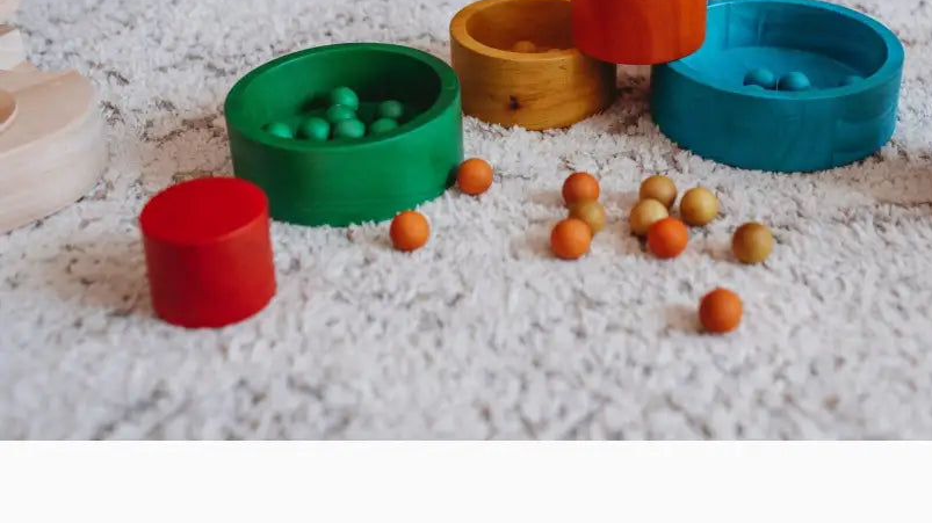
Question: Please tell me the depth of the green wooden bowl at (x=341, y=159) as seen from the camera. Round it. Use a full sentence.
Answer: The distance from the camera to the green wooden bowl at (x=341, y=159) is 0.96 meters.

Question: Assess if the blue wooden bowl at (x=782, y=86) is at a larger distance from the camera than the spot at (x=318, y=363). Answer yes or no.
Answer: Yes

Question: For the log: distance between the green wooden bowl at (x=341, y=159) and the blue wooden bowl at (x=782, y=86)? Round it. Use a full sentence.
Answer: Between the green wooden bowl at (x=341, y=159) and the blue wooden bowl at (x=782, y=86), the distance is 0.26 meters.

Question: Ranking the yellow wooden bowl at (x=526, y=63) and the spot at (x=417, y=12) by distance from the camera, which comes out farther? Use a full sentence.
Answer: In terms of distance to the camera, between the yellow wooden bowl at (x=526, y=63) and the spot at (x=417, y=12) the larger belongs to the spot at (x=417, y=12).

Question: Let me know the depth of the spot at (x=548, y=29). Round it. Use a full sentence.
Answer: The spot at (x=548, y=29) sits 1.14 meters from the camera.

Question: what is distance of the spot at (x=582, y=110) to the camera
Round it. Use a full sentence.
Answer: The estimated depth of the spot at (x=582, y=110) from the camera is 1.08 meters.

Question: How far is the spot at (x=548, y=29) located from the yellow wooden bowl at (x=526, y=63)? Round it. Use a full sentence.
Answer: The direct distance between the spot at (x=548, y=29) and the yellow wooden bowl at (x=526, y=63) works out to 0.09 meters.

